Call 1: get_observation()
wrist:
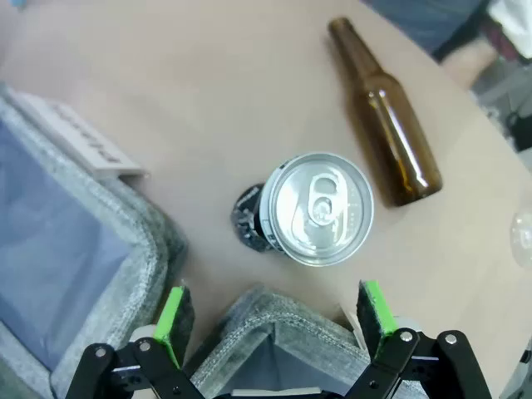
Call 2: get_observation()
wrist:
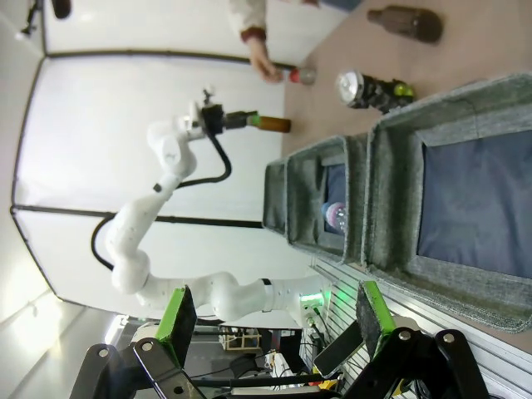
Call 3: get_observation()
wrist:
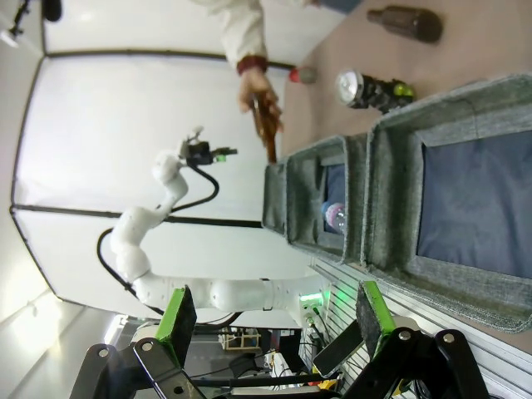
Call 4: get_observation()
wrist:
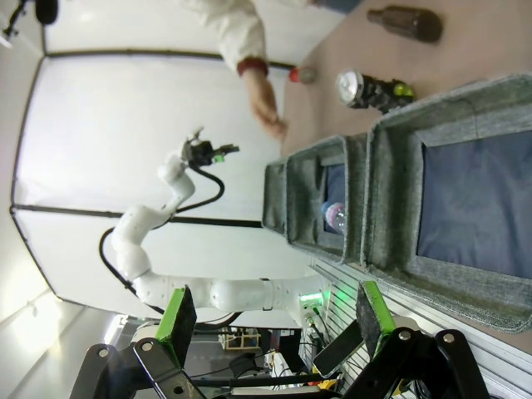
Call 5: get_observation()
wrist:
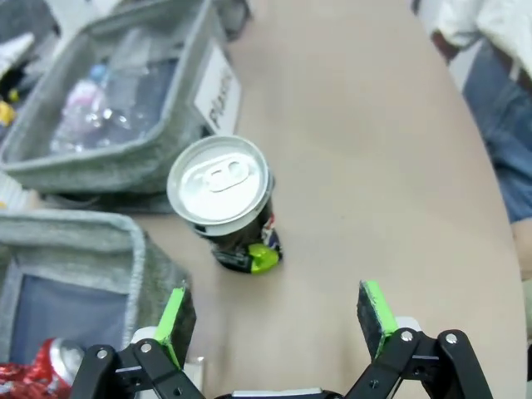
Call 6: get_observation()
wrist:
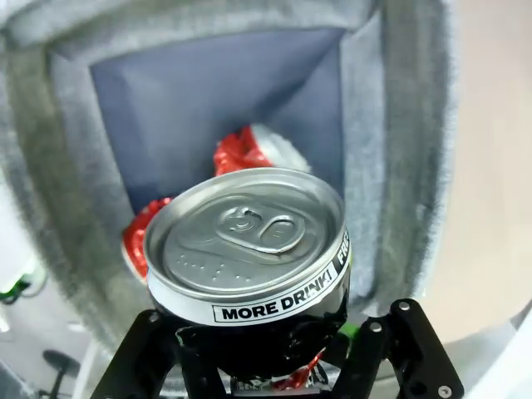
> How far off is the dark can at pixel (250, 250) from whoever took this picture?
Approx. 3.9 inches.
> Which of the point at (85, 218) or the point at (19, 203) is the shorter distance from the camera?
The point at (19, 203).
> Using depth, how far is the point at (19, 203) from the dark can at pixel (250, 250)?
Approx. 5.1 inches.
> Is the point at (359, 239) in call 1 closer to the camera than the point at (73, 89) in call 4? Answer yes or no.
Yes.
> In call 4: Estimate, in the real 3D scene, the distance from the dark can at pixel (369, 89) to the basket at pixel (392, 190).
Approx. 5.9 inches.
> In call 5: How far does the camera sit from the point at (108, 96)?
Approx. 11.3 inches.
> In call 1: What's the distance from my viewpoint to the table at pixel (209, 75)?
Approx. 10.7 inches.
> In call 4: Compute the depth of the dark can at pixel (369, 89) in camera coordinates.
Approx. 15.5 inches.
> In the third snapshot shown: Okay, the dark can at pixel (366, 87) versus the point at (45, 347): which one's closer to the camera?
The dark can at pixel (366, 87).
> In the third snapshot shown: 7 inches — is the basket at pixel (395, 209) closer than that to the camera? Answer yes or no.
No.
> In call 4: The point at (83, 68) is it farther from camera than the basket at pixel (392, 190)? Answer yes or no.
Yes.
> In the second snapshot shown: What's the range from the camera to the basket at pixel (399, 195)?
Approx. 16.4 inches.
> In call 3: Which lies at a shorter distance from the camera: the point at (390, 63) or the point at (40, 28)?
The point at (390, 63).
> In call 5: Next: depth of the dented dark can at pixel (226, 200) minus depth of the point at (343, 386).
Approx. -2.0 inches.
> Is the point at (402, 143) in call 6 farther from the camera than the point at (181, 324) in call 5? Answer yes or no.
Yes.
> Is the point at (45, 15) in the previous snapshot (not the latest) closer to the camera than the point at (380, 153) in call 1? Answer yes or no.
No.
